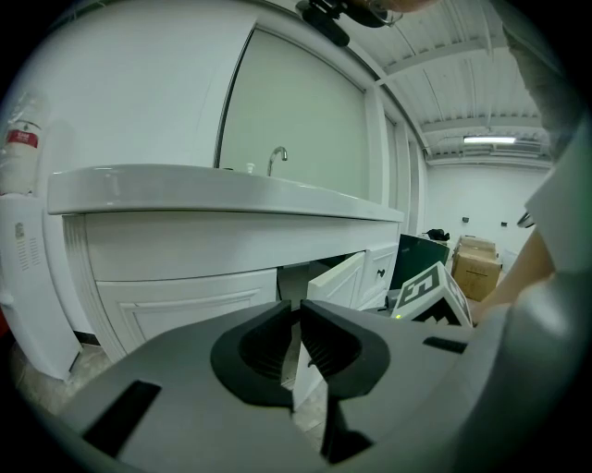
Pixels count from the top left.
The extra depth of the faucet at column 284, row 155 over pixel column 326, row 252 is 21.7 cm.
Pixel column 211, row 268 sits 17.9 cm from the camera.
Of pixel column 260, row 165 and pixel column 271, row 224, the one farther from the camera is pixel column 260, row 165.
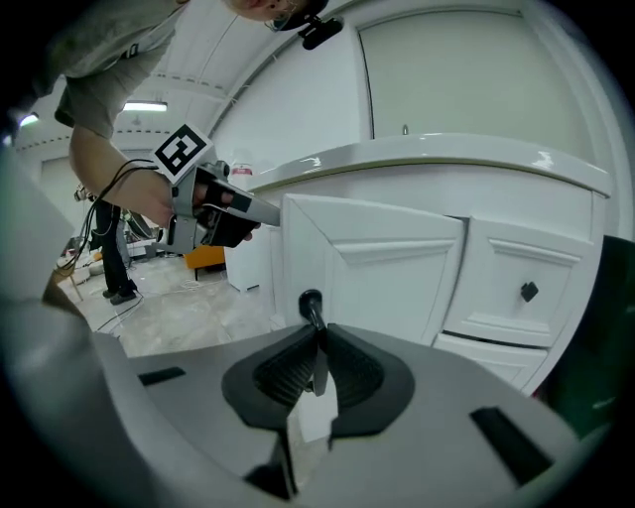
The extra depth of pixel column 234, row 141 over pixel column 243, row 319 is 71.5 cm.
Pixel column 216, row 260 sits 159.6 cm from the camera.
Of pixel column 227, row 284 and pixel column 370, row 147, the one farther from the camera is pixel column 227, row 284.
